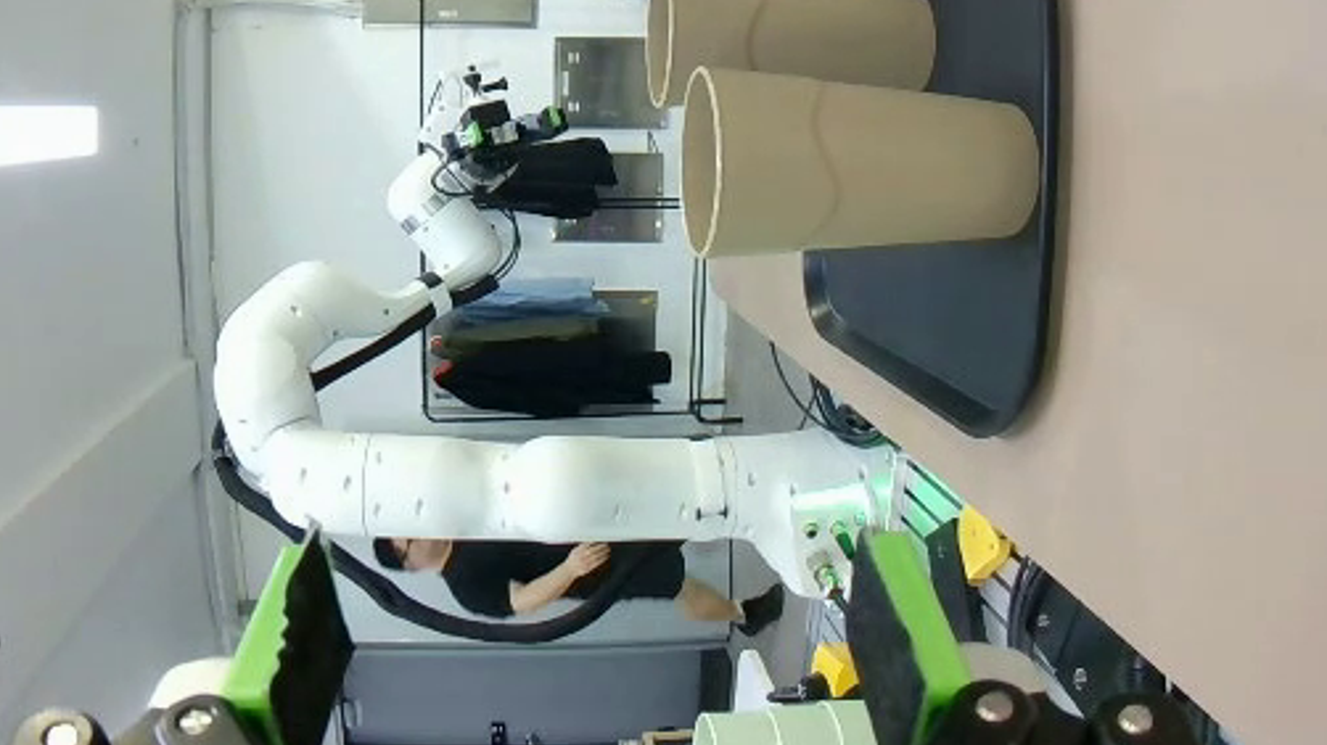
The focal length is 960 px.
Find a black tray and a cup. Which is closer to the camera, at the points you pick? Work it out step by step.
Black tray: pixel (947, 320), depth: about 50.9 cm
Cup: pixel (794, 162), depth: about 38.9 cm
Comparison: 38.9 < 50.9
Answer: cup
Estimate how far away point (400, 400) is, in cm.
430.4
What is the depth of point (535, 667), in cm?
466.9
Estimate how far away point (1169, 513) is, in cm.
31.1
